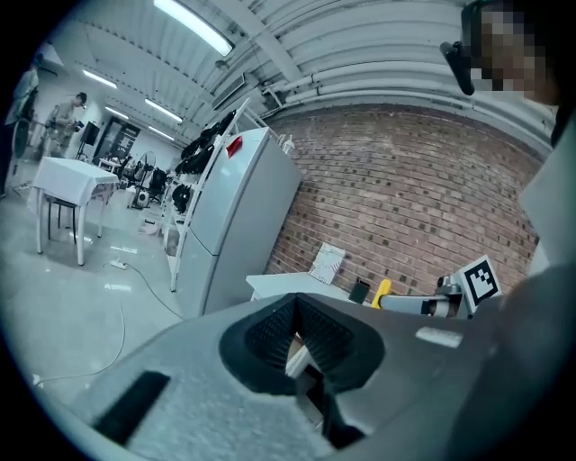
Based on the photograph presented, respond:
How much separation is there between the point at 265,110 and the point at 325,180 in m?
1.710

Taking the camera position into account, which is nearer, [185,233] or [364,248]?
[364,248]

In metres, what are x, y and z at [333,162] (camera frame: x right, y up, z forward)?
(0.374, 0.572, 1.117)

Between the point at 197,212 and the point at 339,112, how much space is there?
1.742 meters

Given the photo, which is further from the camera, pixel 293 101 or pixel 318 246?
pixel 293 101

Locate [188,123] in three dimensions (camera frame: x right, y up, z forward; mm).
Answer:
(-3035, 3038, 2846)

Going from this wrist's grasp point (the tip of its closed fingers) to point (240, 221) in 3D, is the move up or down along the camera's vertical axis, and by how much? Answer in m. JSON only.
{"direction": "up", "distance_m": 0.088}

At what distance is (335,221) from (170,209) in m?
2.261

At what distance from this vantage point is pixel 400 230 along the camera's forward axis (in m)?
0.738

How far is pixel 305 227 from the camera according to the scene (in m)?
1.128

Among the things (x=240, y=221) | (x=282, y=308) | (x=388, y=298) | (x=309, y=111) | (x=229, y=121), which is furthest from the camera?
(x=309, y=111)

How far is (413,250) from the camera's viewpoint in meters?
0.666

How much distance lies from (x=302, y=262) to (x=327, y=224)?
358mm

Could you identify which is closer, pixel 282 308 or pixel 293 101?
pixel 282 308

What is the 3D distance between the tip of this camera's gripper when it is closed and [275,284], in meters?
0.534

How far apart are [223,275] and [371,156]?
1.424 meters

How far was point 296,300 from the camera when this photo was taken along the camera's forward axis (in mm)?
100

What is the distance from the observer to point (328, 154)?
1.164 meters

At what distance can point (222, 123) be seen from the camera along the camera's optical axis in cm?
99.4

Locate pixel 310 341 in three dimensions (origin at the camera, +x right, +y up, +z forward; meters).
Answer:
(0.014, -0.089, 0.085)

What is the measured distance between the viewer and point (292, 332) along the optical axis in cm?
9.7

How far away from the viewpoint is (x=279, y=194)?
3.369ft

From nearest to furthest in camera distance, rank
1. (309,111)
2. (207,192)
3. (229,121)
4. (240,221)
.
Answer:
(240,221)
(207,192)
(229,121)
(309,111)

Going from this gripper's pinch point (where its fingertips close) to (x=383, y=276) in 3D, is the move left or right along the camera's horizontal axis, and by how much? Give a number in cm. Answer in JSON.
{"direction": "right", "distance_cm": 57.6}

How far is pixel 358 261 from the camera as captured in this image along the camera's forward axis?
845 mm

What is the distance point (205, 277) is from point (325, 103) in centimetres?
220.3

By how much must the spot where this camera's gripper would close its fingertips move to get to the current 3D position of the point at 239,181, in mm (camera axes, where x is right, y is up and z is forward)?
(-303, 312, 618)
